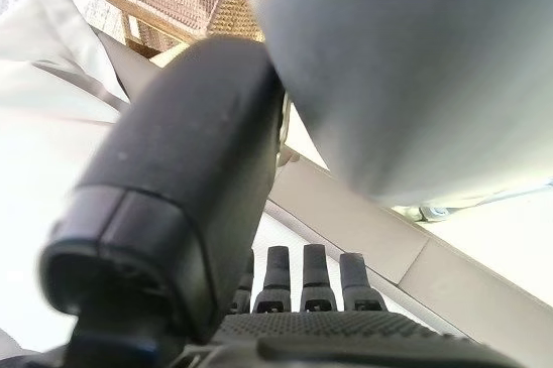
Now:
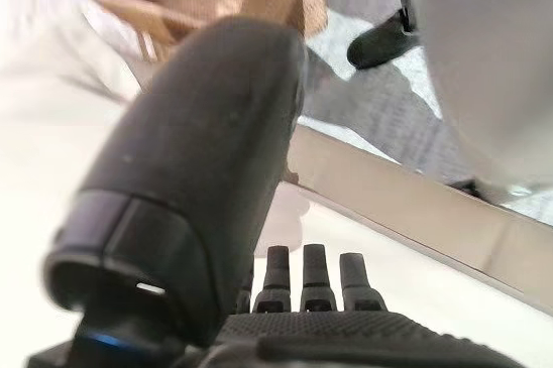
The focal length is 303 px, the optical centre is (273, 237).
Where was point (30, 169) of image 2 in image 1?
[2, 158]
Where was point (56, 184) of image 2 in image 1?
[25, 175]
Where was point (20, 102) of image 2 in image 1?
out of view
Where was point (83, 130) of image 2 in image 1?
[54, 122]
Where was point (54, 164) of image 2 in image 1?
[25, 156]
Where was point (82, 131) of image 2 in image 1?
[53, 123]
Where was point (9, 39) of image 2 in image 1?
out of view
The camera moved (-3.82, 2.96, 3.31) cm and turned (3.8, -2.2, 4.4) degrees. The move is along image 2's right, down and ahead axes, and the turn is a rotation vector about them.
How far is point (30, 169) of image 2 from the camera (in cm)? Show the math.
Same point in image 1: (2, 158)
Lens distortion: small
Without the rotation = (2, 158) rotated by (-3.8, 2.2, -4.4) degrees = (21, 201)
Parallax in y = 201 - 169 = 32 px
Pixels from centre = 201 - 237 = -36 px
Depth = (focal length × move down - pixels from centre × move ahead) / parallax = (303 × 2.96 - (-36) × 3.31) / 32 = (896.88 - (-119.16)) / 32 = 1016.04 / 32 = 31.8 cm
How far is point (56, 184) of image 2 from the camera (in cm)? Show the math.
Same point in image 1: (25, 175)
Lens distortion: small
Without the rotation = (25, 175) rotated by (-3.8, 2.2, -4.4) degrees = (43, 215)
Parallax in y = 215 - 184 = 31 px
Pixels from centre = 215 - 237 = -22 px
Depth = (focal length × move down - pixels from centre × move ahead) / parallax = (303 × 2.96 - (-22) × 3.31) / 31 = (896.88 - (-72.82)) / 31 = 969.7 / 31 = 31.3 cm
